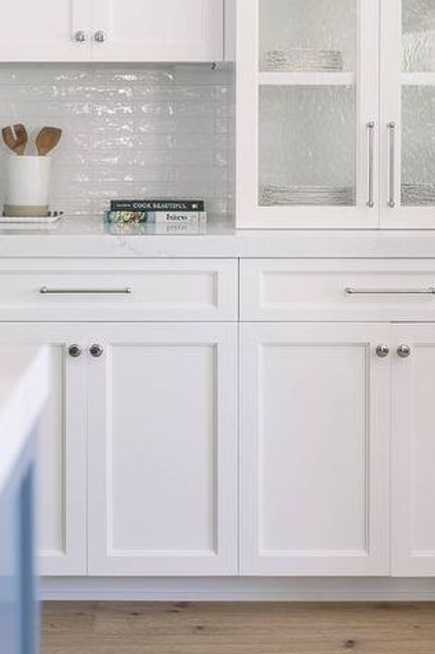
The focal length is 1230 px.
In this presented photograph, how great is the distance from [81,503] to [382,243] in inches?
36.8

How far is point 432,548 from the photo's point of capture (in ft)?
9.72

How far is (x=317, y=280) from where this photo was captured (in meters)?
2.87

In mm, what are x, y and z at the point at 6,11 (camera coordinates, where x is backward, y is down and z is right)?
(-3086, -800, -537)

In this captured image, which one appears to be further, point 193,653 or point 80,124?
point 80,124

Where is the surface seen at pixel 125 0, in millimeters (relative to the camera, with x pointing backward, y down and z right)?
(-3083, -828, -233)

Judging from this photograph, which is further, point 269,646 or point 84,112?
point 84,112

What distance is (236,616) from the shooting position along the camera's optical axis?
2.96 metres

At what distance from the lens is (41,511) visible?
9.59ft

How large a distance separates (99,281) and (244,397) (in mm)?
434

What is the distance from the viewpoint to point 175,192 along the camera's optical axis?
11.4ft

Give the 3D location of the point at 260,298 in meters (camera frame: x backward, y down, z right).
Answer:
(-2.86, -0.07, 0.10)

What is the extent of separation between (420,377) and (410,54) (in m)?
0.77

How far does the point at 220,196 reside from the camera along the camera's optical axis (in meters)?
3.48

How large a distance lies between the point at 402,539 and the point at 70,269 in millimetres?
1013

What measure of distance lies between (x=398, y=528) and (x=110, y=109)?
141 centimetres

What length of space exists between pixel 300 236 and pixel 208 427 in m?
0.50

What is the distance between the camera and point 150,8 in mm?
3087

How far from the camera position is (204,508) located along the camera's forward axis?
9.63 ft

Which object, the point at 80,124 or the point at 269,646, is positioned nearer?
the point at 269,646

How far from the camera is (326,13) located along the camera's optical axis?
9.54 ft
